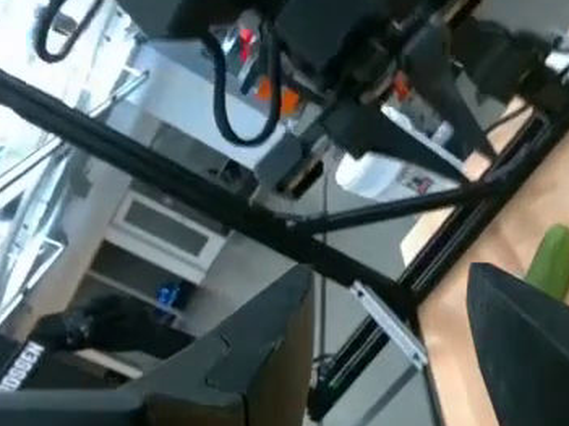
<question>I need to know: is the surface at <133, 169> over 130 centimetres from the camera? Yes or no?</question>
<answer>no</answer>
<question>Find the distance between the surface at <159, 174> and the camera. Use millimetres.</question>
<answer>705 millimetres</answer>
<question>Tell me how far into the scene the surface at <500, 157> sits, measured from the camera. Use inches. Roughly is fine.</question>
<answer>28 inches</answer>
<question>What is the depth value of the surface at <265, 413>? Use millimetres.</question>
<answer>66 millimetres</answer>
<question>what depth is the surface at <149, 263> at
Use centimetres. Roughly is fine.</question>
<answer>545 centimetres</answer>
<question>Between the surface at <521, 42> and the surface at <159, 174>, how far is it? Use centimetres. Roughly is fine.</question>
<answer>49 centimetres</answer>
